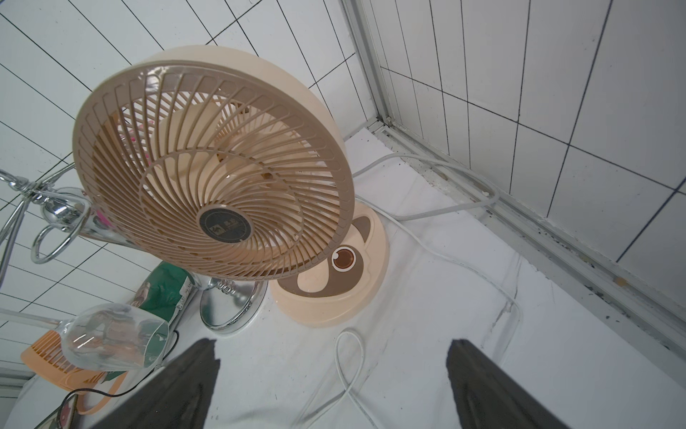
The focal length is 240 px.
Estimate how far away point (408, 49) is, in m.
0.39
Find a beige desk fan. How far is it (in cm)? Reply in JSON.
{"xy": [213, 168], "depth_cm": 17.9}
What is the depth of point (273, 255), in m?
0.26
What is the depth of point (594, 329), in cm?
23.2
